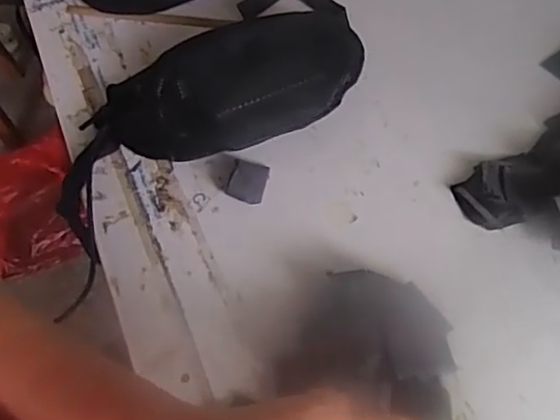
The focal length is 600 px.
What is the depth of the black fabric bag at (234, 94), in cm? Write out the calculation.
Opposite edges: (108, 129), (362, 45)
Real size ≈ 27.5 cm
Size in pixels = √((362 − 108)² + (129 − 45)²) = 268 px
Distance = focal length × real size ÷ size in pixels = 600 × 27.5 ÷ 268 = 61.6 cm
